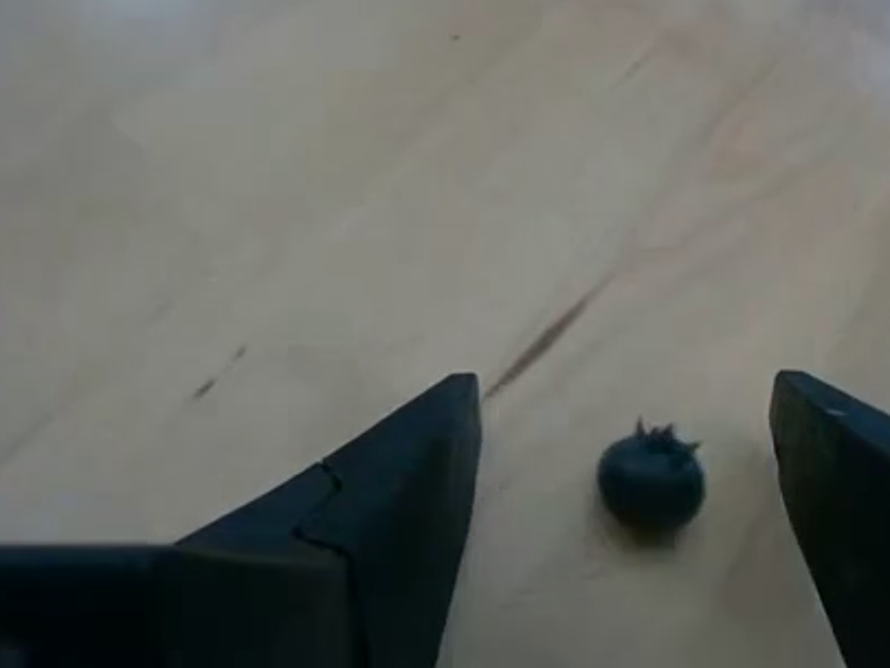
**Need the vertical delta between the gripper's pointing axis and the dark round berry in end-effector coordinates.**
1.4 cm down.

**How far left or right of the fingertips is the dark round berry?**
0.8 cm to the right.

